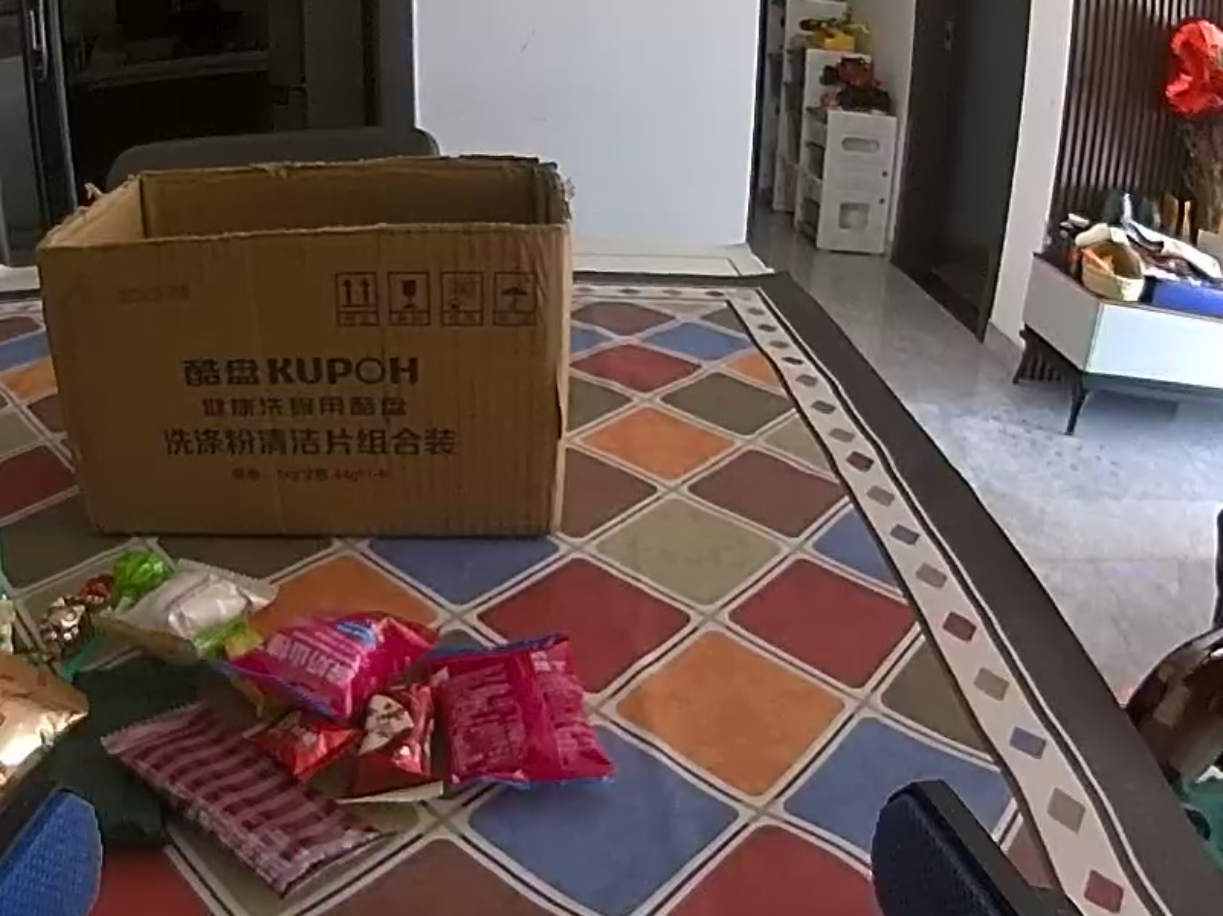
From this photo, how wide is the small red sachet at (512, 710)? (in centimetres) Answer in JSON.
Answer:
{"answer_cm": 4.8}
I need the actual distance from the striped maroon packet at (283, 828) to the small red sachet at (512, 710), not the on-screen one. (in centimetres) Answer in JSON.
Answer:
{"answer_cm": 8.8}
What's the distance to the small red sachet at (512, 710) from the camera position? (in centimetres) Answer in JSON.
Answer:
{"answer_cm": 31.8}
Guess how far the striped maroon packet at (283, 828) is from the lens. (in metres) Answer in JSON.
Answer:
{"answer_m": 0.276}
